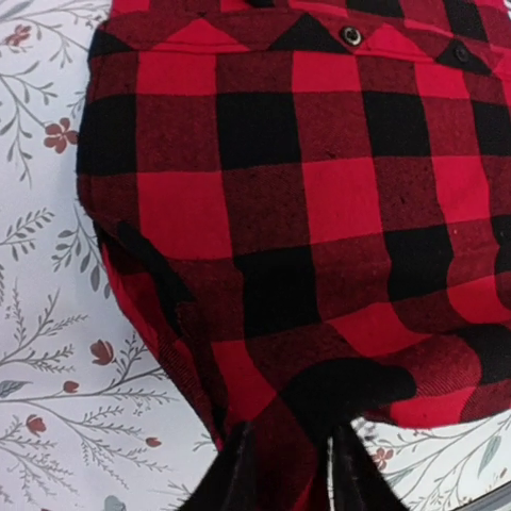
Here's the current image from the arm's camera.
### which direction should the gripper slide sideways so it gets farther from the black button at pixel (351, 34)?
left

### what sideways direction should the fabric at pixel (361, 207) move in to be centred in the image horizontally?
left

